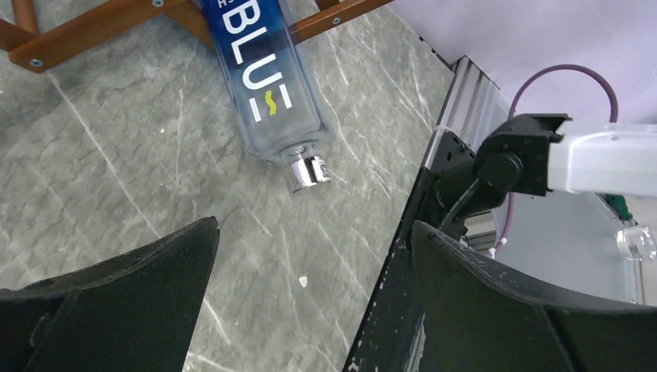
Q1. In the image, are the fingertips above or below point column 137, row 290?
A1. Above.

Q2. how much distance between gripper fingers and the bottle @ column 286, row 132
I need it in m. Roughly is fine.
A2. 0.11 m.

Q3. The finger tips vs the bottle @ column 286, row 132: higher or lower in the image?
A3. Lower.

